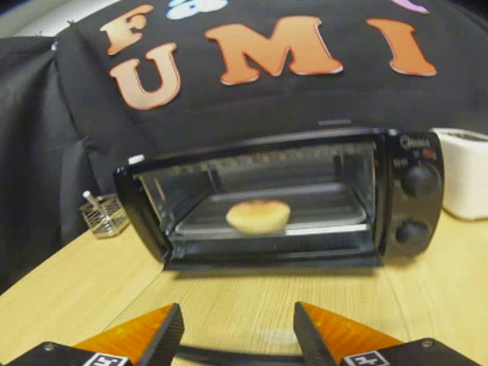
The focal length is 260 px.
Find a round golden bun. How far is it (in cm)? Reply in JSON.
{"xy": [259, 215], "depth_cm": 27.5}
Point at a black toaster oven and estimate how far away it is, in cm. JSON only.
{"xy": [281, 193], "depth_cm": 41.8}
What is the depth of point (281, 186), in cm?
44.7
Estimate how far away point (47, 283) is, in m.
0.38
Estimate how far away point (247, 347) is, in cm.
20.4
